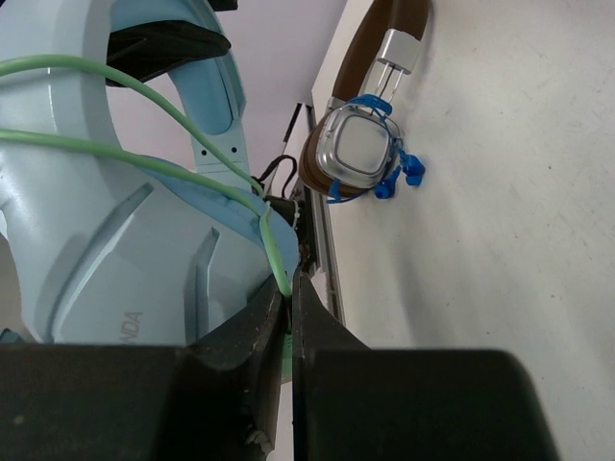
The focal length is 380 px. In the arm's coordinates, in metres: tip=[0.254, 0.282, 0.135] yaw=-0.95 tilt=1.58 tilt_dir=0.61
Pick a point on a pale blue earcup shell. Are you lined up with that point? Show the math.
Pale blue earcup shell: pixel (95, 240)
Going straight down, the gripper lands at: (522, 331)
Gap right in the picture ≈ 0.016 m, after correcting for the viewing angle (in raw pixels, the point is left of the landing spot)
Gap up in the picture ≈ -0.014 m, after correcting for the viewing angle (in raw pixels, the point is above the landing spot)
Picture right, in the arm's axes = (cos(yaw), sin(yaw)) = (cos(-0.95), sin(-0.95)) = (0.582, -0.813)
Picture up, in the arm's axes = (-sin(yaw), cos(yaw)) = (0.813, 0.582)
Move = gap right · picture right + gap up · picture up = 0.016 · (0.582, -0.813) + (-0.014) · (0.813, 0.582) = (-0.002, -0.021) m
Target = tip + move = (0.254, 0.282) + (-0.002, -0.021) = (0.252, 0.261) m
Distance to move = √((-0.002)² + (-0.021)²) = 0.021 m
Lined up (within 0.02 m)? 0.021 ≥ 0.02, so no
